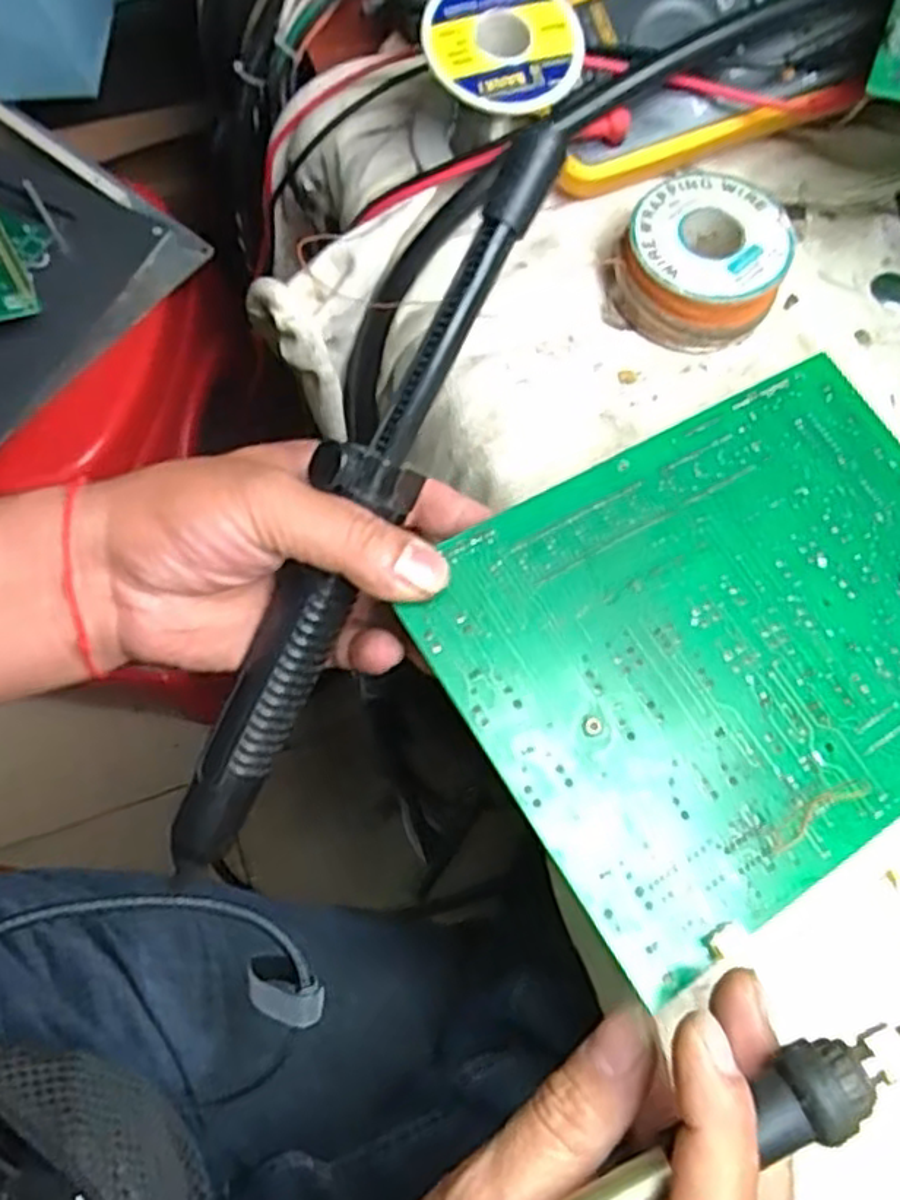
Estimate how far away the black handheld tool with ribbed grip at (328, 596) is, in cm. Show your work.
Edge pixels: (547, 120), (173, 867)
True size ≈ 29.5 cm
Size in the image = √((547 − 173)² + (867 − 120)²) = 835 px
Focal length ≈ 890 px
Depth = focal length × true size ÷ size in the image = 890 × 29.5 ÷ 835 = 31.4 cm
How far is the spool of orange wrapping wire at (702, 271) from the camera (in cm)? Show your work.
Edge pixels: (612, 260), (793, 260)
True size ≈ 7.9 cm
Size in the image = 793 − 612 = 181 px
Depth = focal length × true size ÷ size in the image = 890 × 7.9 ÷ 181 = 38.8 cm
